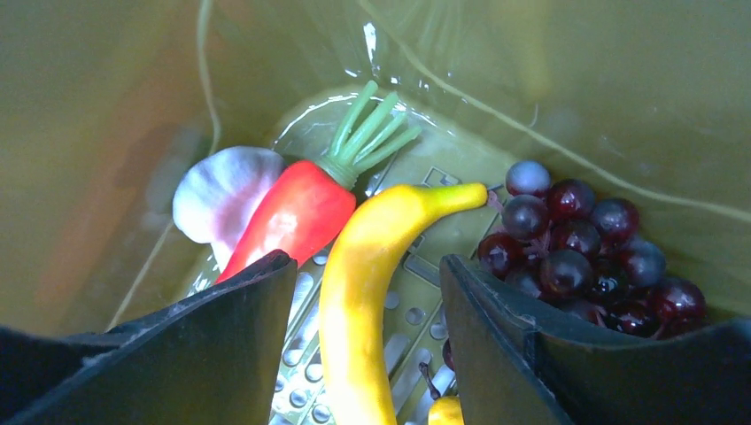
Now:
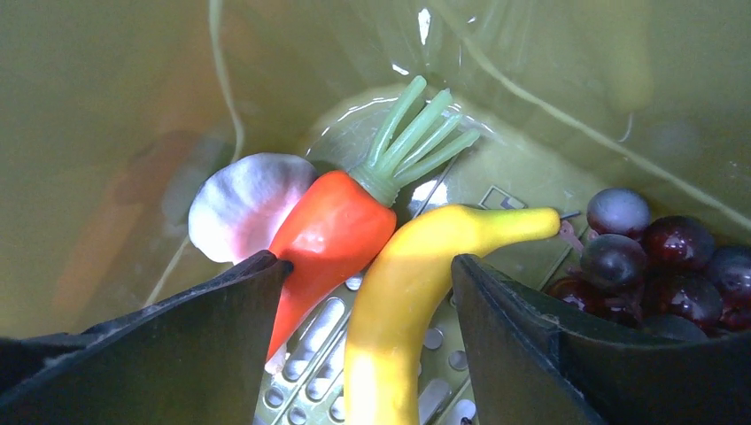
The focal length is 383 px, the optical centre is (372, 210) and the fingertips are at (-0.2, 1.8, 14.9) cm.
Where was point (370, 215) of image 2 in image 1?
[334, 196]
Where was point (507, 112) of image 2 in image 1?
[440, 105]
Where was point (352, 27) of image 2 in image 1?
[311, 36]
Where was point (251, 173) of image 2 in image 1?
[229, 162]
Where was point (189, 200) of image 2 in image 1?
[172, 187]
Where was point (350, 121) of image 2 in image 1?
[310, 117]
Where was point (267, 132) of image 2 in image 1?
[240, 127]
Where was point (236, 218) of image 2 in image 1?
[216, 202]
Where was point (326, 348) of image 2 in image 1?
[297, 320]
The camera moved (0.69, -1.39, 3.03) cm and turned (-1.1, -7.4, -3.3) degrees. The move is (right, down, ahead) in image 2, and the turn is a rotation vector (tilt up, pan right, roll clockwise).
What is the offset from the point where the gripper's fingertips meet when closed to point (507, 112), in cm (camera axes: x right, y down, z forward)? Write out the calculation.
Same point in image 1: (440, 105)
Lens distortion: small
With the camera's turn undone = (440, 105) rotated by (1.1, 7.4, 3.3) degrees = (500, 99)
Disparity in y = 99 - 112 = -13 px
Pixels from centre = 99 - 210 = -111 px
Depth = (focal length * move down - pixels from centre * move ahead) / disparity = (383 * (-1.39) - (-111) * 3.03) / (-13) = (-532.37 - (-336.33)) / (-13) = -196.04 / (-13) = 15.1 cm
Right of the camera = (x - centre x) * depth / focal length = (507 - 372) * 15.1 / 383 = 5.3 cm
Down from the camera = (y - centre y) * depth / focal length = (112 - 210) * 15.1 / 383 = -3.9 cm
From the fingertips = (right, down, depth) - fingertips = (5.3, -3.9, 15.1) - (-0.2, 1.8, 14.9) = (5.5, -5.7, 0.2) cm
Between the fingers? no
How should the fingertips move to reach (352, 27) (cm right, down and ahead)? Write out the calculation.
Same point in image 1: (311, 36)
Lens distortion: small
With the camera's turn undone = (311, 36) rotated by (1.1, 7.4, 3.3) degrees = (371, 27)
Disparity in x = 371 - 352 = 19 px
Pixels from centre = 371 - 372 = -1 px
Depth = (focal length * move right - pixels from centre * move ahead) / disparity = (383 * 0.69 - (-1) * 3.03) / 19 = (264.27 - (-3.03)) / 19 = 267.3 / 19 = 14.1 cm
Right of the camera = (x - centre x) * depth / focal length = (352 - 372) * 14.1 / 383 = -0.7 cm
Down from the camera = (y - centre y) * depth / focal length = (27 - 210) * 14.1 / 383 = -6.7 cm
From the fingertips = (right, down, depth) - fingertips = (-0.7, -6.7, 14.1) - (-0.2, 1.8, 14.9) = (-0.5, -8.5, -0.8) cm
Between the fingers? no
